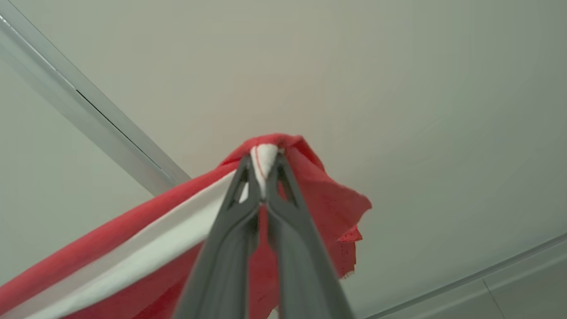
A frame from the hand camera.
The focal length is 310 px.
quick q: the spot at (425, 146) farther from cam than the spot at (445, 45)? Return a boolean. -> True
what's the real distance the spot at (171, 122) to the spot at (445, 45)
Reply in plain English. -> Roughly 15.2 inches in a straight line.
I want to know how far the spot at (301, 79) is from the camera. Reply in plain English. -> Maybe 16.4 inches.
From where the camera sits, does the spot at (37, 219) lie nearer than the spot at (171, 122)? Return a boolean. -> False
Checking: how far is the spot at (4, 154) from my camera right now? Reply in plain English. -> Approximately 19.3 inches.
Give me the direct distance from the spot at (524, 6) to the spot at (425, 146). Reply in plain English. -> I get 7.9 inches.
